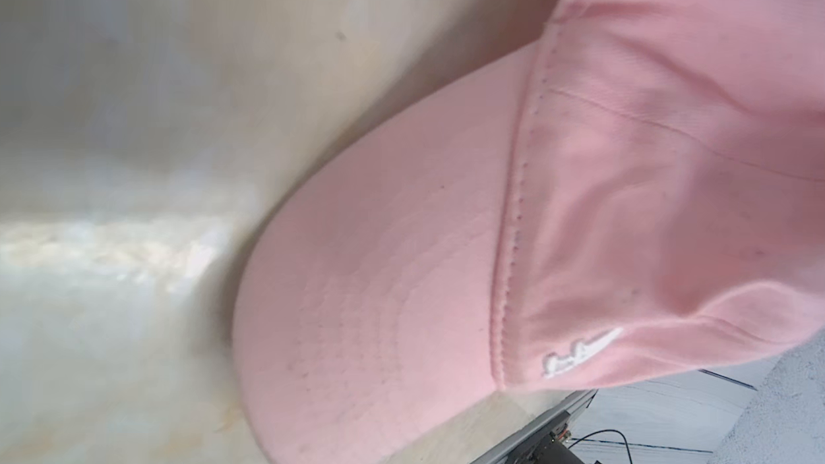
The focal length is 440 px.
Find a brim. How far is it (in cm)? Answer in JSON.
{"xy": [363, 319], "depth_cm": 12.0}
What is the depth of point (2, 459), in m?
0.093
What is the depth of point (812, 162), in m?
0.116
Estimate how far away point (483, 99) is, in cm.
12.1
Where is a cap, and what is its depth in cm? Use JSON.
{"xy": [644, 201], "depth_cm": 12.2}
